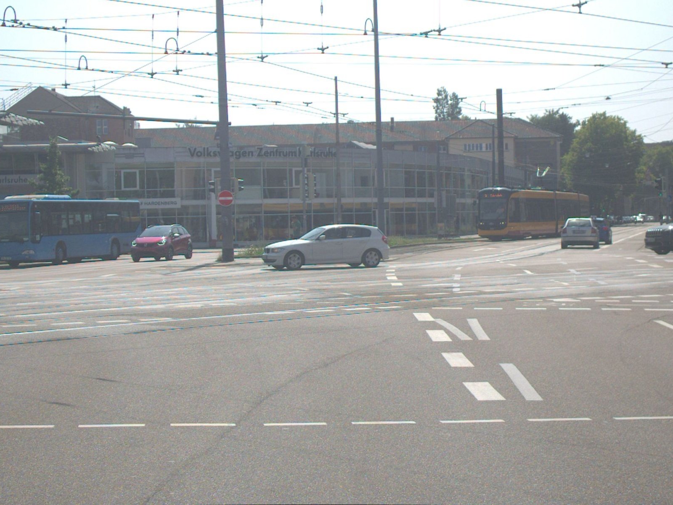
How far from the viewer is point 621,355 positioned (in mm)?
16702

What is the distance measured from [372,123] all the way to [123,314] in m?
43.9

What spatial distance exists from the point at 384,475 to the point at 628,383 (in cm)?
575

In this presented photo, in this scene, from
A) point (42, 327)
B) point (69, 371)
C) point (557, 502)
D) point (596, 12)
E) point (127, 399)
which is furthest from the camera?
point (596, 12)

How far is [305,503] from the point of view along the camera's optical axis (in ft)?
26.4

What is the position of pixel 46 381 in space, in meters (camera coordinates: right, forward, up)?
(-2.84, 14.09, -1.25)

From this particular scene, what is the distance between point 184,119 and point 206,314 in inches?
1314

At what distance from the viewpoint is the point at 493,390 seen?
538 inches

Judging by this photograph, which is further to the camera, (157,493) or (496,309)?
(496,309)

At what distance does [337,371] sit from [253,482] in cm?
654

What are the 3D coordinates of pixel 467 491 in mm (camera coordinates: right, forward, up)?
(760, 8361, -1375)

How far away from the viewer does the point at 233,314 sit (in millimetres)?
23191

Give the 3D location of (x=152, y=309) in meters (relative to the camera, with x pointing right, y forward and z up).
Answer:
(-3.19, 25.03, -0.98)

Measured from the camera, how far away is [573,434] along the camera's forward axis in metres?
10.8

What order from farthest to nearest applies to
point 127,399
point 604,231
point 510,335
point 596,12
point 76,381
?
point 604,231 > point 596,12 > point 510,335 > point 76,381 > point 127,399

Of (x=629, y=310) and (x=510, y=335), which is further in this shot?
(x=629, y=310)

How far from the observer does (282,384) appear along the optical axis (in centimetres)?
1406

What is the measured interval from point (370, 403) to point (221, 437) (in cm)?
245

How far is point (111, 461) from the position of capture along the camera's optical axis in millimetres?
9421

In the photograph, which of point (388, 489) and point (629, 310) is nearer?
point (388, 489)

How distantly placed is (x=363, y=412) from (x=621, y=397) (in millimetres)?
2603

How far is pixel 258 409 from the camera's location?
486 inches

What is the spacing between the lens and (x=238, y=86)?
182 ft
